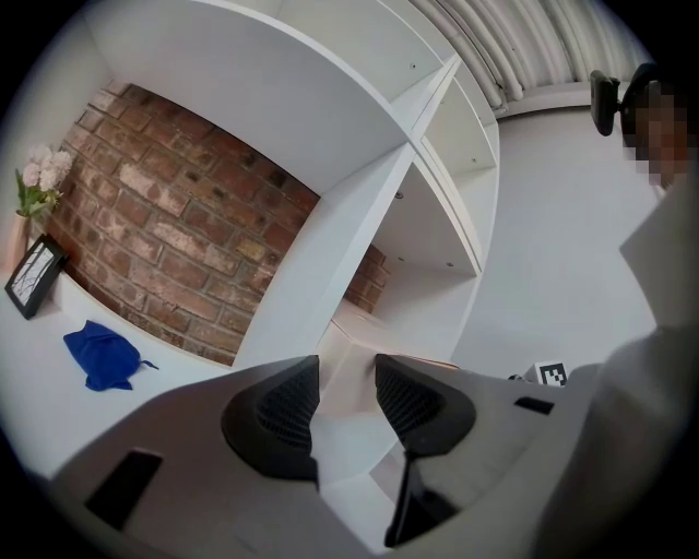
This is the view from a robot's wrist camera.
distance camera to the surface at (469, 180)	36.0 centimetres.
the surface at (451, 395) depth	4.6 centimetres.
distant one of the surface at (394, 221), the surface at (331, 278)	The surface at (394, 221).
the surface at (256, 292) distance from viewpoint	35.8 centimetres.
